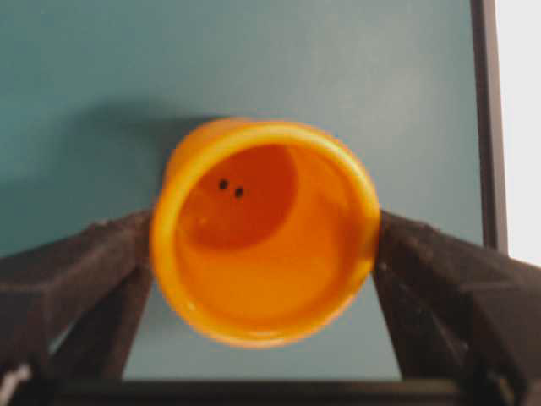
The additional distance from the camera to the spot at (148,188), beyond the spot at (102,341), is 7.7 cm.
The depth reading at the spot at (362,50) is 20.4 cm.
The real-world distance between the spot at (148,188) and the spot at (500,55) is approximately 15.3 cm.
